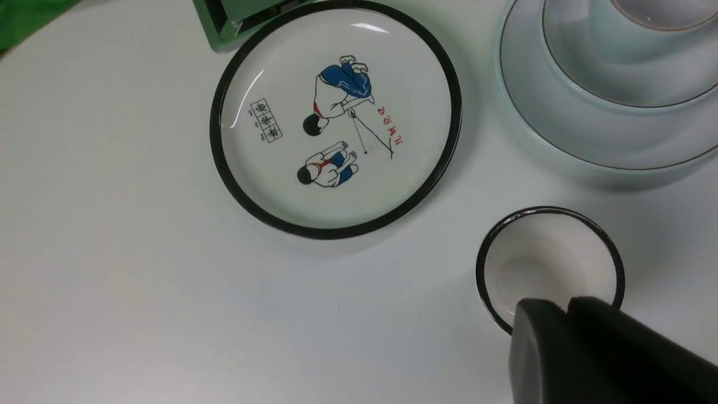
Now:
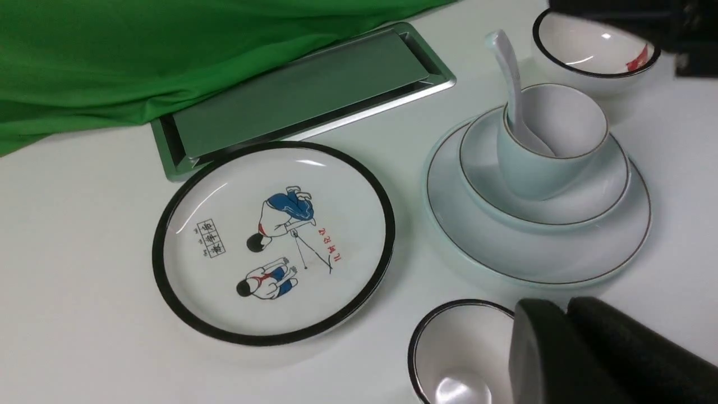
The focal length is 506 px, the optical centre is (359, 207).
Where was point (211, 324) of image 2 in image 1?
[275, 215]
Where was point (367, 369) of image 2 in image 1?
[431, 256]
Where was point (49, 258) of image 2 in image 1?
[110, 142]
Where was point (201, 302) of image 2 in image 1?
[264, 190]
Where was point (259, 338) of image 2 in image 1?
[325, 230]
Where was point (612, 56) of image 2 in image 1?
out of view
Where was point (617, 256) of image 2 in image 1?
[715, 135]
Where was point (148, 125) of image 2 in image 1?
out of view
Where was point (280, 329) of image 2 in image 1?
[344, 217]
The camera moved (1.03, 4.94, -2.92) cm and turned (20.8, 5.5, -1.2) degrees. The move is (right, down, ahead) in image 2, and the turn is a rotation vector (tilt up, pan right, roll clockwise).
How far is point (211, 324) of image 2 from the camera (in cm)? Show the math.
Match in image 1: (275, 215)
Lens distortion: small
Without the rotation = (275, 215) rotated by (-20.8, -5.5, 1.2) degrees = (213, 408)
Disparity in y = 408 − 324 = 84 px
Pixels from centre = 408 − 207 = 201 px
Depth = (focal length × move down − pixels from centre × move ahead) / disparity = (506 × 4.94 − 201 × (-2.92)) / 84 = (2499.64 − (-586.92)) / 84 = 3086.56 / 84 = 36.7 cm
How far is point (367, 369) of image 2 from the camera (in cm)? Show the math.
Match in image 1: (431, 256)
Lens distortion: small
Without the rotation = (431, 256) rotated by (-20.8, -5.5, 1.2) degrees = (383, 457)
Disparity in y = 457 − 369 = 88 px
Pixels from centre = 457 − 207 = 250 px
Depth = (focal length × move down − pixels from centre × move ahead) / disparity = (506 × 4.94 − 250 × (-2.92)) / 88 = (2499.64 − (-730)) / 88 = 3229.64 / 88 = 36.7 cm
